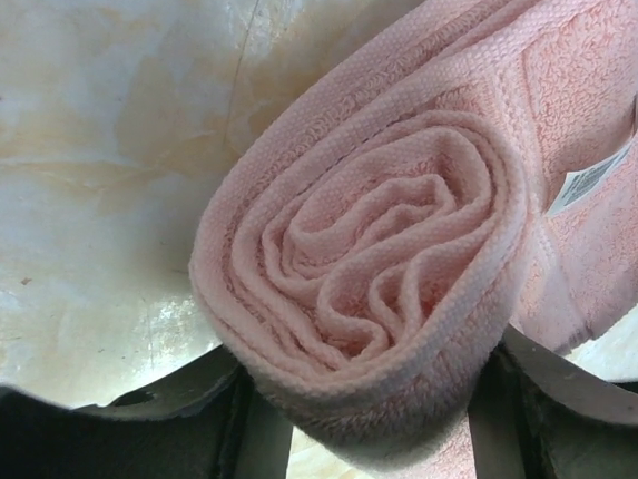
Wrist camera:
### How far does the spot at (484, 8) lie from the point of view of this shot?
Around 0.109 metres.

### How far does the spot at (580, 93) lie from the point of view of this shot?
Around 0.128 metres.

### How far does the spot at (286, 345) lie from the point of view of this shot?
Around 0.094 metres.

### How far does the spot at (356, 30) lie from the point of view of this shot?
Around 0.109 metres.

